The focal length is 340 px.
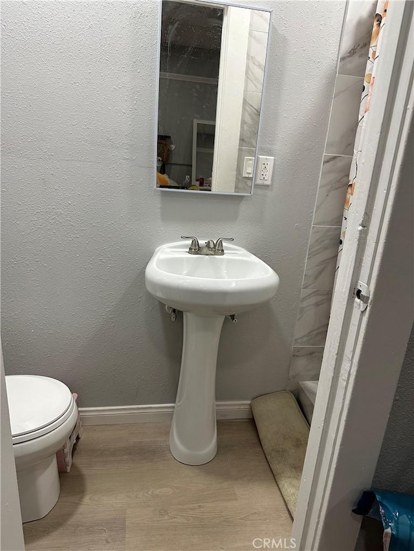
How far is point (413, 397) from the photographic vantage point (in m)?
0.62

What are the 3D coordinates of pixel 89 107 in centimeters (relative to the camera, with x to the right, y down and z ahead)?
(-43, -62, 124)

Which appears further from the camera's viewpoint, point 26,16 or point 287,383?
point 287,383

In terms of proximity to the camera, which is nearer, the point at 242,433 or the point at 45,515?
the point at 45,515

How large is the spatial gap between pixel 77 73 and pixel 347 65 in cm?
103

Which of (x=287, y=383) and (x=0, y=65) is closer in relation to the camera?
(x=0, y=65)

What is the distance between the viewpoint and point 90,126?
126cm

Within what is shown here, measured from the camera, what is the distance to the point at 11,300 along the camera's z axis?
138cm

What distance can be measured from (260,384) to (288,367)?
162 millimetres

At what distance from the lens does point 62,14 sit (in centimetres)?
115

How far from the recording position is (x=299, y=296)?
1590 millimetres

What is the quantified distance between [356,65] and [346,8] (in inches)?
7.9

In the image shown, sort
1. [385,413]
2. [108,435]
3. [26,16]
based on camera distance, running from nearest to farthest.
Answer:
[385,413]
[26,16]
[108,435]

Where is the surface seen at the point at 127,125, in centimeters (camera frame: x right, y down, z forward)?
(-30, -57, 128)

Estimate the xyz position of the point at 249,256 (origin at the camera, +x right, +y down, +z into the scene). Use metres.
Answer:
(0.17, -0.08, 1.39)

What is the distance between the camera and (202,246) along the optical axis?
139 cm

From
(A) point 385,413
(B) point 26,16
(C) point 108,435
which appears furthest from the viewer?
(C) point 108,435

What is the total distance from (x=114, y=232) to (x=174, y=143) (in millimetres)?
431

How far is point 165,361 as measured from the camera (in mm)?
1572

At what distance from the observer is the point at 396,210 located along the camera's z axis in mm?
500

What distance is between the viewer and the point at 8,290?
1.36m

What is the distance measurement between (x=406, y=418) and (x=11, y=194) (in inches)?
55.3

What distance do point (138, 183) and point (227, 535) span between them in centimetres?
131
